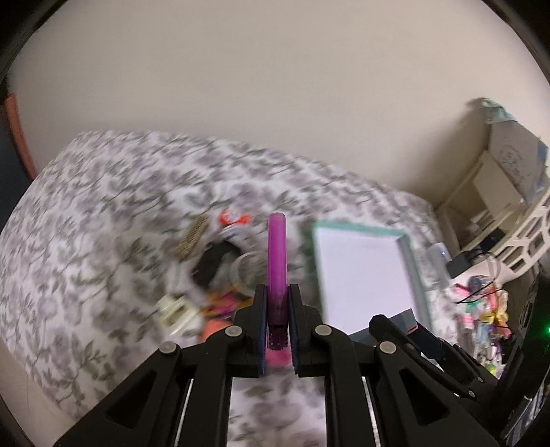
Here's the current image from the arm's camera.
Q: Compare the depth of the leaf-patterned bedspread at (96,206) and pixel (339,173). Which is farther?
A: Pixel (339,173).
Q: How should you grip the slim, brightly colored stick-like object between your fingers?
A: Gently but firmly, without squeezing hard.
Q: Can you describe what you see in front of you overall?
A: Your black gripper is in the foreground, with an upright magenta object at its fingertips. Beyond it, a small pile of mixed items and a white tray-like object with a pale green edge lie on patterned fabric. A plain light wall is behind, and more clutter sits on the right.
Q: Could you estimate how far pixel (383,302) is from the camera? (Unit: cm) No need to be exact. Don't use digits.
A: Thirty-three centimetres.
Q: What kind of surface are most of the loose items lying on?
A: A cloth with a grey-and-white leafy print.
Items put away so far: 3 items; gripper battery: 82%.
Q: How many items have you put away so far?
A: 3 items.
